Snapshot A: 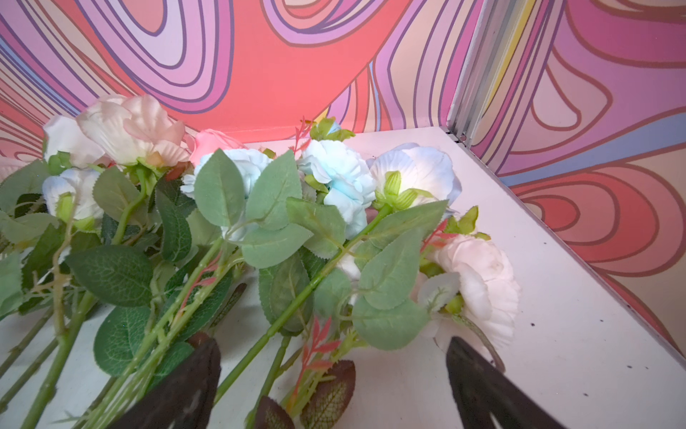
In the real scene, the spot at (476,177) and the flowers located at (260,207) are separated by 0.275 m, point to point.
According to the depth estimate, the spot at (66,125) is 0.237 m from the camera.
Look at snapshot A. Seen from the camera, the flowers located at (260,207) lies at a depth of 0.153 m.
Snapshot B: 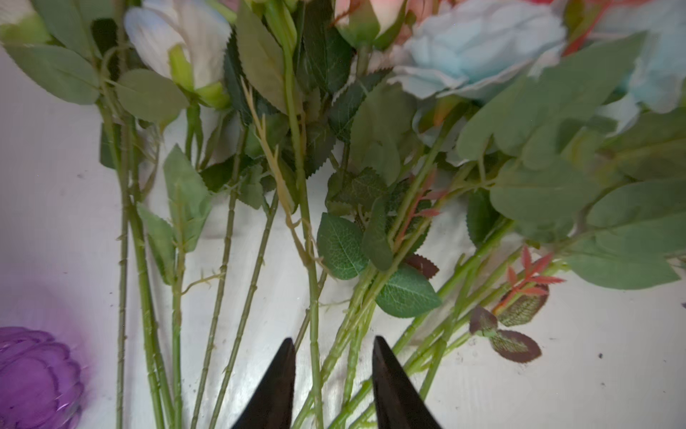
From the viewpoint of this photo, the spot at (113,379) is 0.193 m away.
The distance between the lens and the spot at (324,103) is 0.144 m.
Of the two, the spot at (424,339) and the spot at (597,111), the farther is the spot at (424,339).
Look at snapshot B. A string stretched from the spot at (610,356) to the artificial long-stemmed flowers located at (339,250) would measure 0.218 m.
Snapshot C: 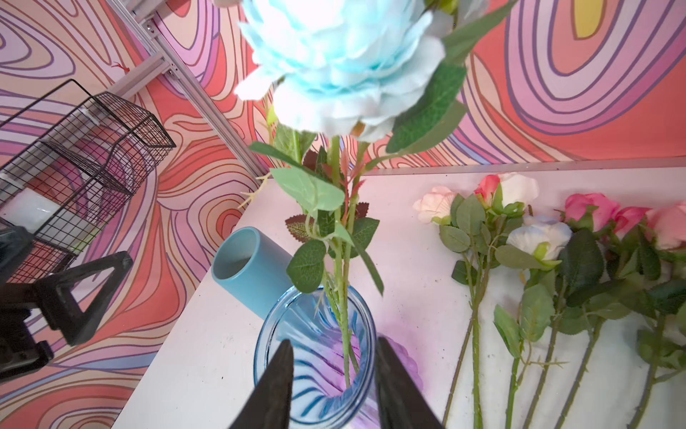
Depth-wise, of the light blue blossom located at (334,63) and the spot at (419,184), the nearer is the light blue blossom located at (334,63).
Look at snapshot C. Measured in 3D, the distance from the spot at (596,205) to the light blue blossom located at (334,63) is 0.412 m.
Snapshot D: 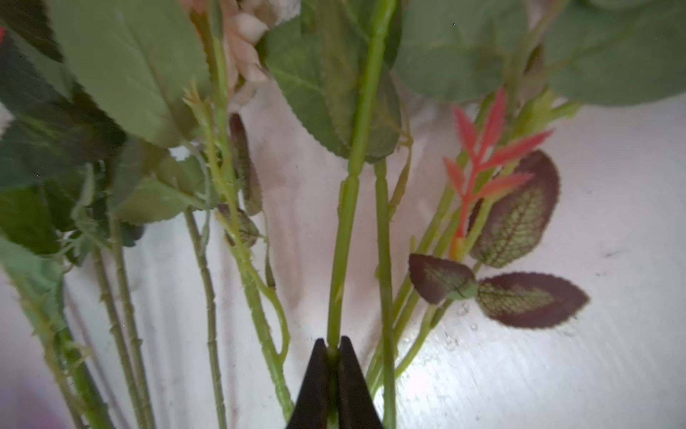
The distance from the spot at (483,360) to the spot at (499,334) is 0.013 m.
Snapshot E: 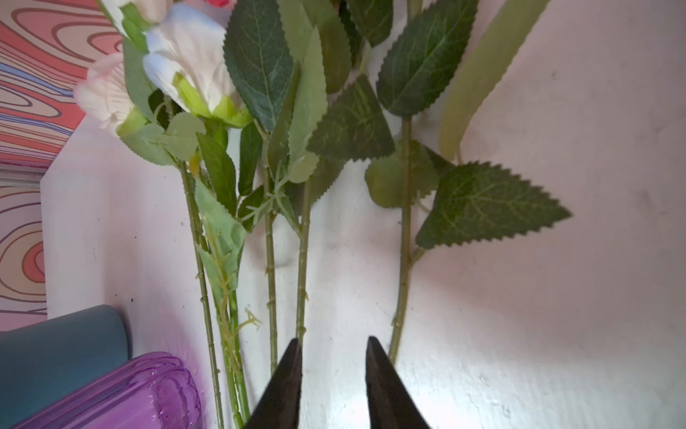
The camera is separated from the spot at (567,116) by 0.091 m.
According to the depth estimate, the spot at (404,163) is 0.111 m from the camera.
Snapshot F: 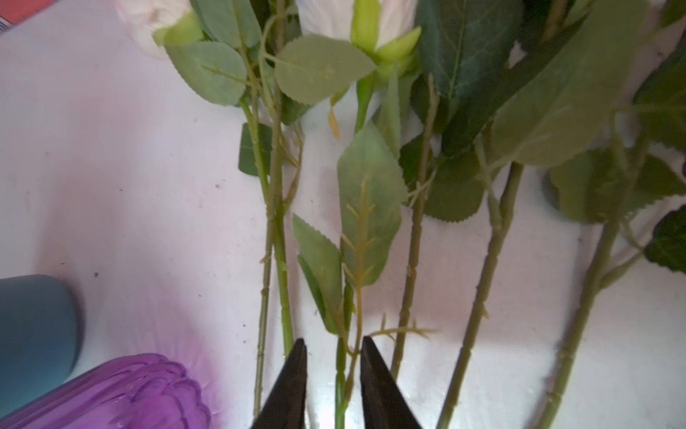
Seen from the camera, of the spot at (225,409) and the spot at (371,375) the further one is the spot at (225,409).
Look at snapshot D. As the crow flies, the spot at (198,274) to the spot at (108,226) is 0.050 m.
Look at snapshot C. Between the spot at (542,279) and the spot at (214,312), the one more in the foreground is the spot at (542,279).
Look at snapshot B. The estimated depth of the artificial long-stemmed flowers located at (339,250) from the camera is 0.151 m.
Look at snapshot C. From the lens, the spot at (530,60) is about 0.344 m away.
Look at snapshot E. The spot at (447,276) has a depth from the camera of 0.112 m.
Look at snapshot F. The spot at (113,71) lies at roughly 0.225 m from the camera.
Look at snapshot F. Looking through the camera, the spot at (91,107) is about 0.230 m away.
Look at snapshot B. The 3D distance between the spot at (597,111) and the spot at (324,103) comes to 0.131 m.
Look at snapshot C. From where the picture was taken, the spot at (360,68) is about 0.072 m away.
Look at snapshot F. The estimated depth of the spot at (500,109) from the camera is 0.088 m.
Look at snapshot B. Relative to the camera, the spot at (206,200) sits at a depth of 0.150 m.
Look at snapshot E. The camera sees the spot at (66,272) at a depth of 0.436 m.
